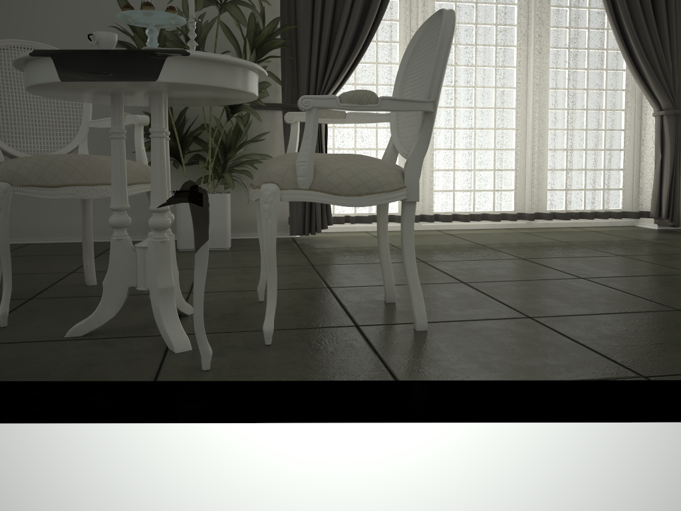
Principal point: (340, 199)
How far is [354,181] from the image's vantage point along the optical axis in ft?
5.80

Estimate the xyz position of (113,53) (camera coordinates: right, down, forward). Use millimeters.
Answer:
(-611, -394, 1579)

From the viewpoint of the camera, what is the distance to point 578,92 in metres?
4.64

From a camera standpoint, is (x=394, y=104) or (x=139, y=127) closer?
(x=394, y=104)

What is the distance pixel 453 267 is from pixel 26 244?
2.86 m

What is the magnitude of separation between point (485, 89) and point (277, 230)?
6.22 ft

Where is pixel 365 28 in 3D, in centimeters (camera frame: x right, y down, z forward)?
(17, -118, 404)

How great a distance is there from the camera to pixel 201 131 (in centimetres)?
372

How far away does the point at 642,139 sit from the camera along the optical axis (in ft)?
15.3

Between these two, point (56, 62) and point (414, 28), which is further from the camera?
point (414, 28)

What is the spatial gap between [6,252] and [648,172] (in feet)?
15.1

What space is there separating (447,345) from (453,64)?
3076 millimetres

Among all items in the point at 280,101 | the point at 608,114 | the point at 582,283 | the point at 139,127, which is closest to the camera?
the point at 139,127

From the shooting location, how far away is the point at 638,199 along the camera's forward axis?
4690 millimetres

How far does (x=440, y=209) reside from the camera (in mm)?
4474

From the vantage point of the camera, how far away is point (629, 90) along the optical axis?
463 cm

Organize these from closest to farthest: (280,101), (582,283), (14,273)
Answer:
(582,283)
(14,273)
(280,101)

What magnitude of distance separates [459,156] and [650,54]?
63.7 inches

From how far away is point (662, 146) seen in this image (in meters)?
4.54

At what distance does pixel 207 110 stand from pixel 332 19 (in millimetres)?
1106

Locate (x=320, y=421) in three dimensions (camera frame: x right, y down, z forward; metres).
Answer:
(-0.05, 0.54, 1.44)

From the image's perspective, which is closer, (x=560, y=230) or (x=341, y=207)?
(x=341, y=207)

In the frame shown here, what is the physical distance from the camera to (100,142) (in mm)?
4083
